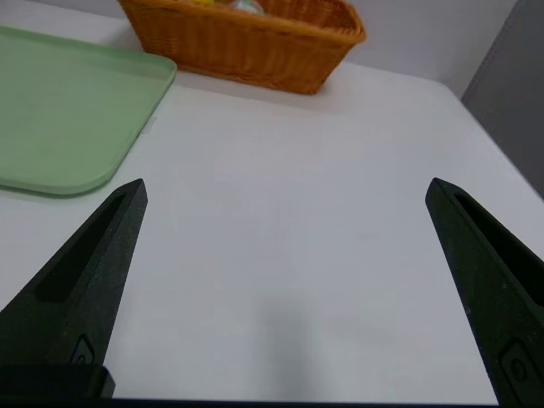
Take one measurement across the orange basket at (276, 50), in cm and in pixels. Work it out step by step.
Real size ≈ 24.9 cm
Edges: (143, 47), (352, 47)
Size in the image = 352 - 143 = 209 px
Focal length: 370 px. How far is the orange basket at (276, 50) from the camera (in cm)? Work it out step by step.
Distance from the camera = focal length · real size / size in the image = 370 · 24.9 / 209 = 44.1 cm
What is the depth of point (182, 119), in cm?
36.7
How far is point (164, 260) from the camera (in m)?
0.231
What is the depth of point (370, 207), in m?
0.308
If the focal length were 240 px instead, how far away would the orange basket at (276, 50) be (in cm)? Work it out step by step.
Distance from the camera = focal length · real size / size in the image = 240 · 24.9 / 209 = 28.6 cm
